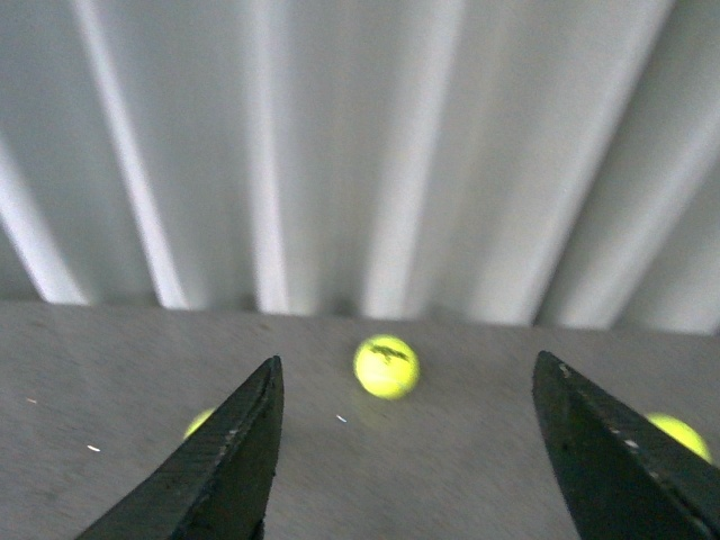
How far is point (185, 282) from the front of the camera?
0.578 meters

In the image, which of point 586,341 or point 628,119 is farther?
point 586,341

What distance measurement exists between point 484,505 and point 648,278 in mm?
396

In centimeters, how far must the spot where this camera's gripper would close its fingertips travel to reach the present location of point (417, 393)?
47.4

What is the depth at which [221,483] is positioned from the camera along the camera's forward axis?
68 millimetres

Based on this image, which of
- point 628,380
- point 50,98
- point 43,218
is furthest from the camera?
point 628,380

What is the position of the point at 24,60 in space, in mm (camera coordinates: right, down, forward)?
(-315, -203, 418)

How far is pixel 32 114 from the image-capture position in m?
0.447

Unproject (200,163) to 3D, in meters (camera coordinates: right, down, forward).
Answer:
(-0.172, -0.122, 0.485)

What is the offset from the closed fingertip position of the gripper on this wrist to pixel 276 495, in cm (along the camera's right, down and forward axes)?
(-8.9, 19.0, 33.0)

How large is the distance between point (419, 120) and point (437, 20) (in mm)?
89

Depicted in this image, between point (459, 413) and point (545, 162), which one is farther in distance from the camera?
point (459, 413)

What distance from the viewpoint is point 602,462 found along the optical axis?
7.7cm

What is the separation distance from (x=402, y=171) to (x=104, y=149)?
322mm

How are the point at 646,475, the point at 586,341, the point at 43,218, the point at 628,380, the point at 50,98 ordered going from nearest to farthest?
the point at 646,475 → the point at 50,98 → the point at 43,218 → the point at 628,380 → the point at 586,341

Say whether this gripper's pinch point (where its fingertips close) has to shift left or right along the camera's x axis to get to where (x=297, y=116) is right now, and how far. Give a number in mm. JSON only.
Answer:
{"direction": "left", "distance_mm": 70}

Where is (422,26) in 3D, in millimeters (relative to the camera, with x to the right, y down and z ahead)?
(56, -224, 400)

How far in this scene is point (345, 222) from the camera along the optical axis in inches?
21.16

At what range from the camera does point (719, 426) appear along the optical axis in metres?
0.562

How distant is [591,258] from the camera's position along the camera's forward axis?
0.565m

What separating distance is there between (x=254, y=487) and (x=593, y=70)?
472 millimetres

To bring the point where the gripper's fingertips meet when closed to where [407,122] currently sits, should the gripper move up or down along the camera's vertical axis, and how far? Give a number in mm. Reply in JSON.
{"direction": "up", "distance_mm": 177}

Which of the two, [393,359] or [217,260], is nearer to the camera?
[393,359]

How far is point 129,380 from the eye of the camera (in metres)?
0.513

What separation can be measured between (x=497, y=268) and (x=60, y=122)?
1.706ft

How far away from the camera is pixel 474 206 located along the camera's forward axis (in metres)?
0.525

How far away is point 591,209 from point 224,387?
480 millimetres
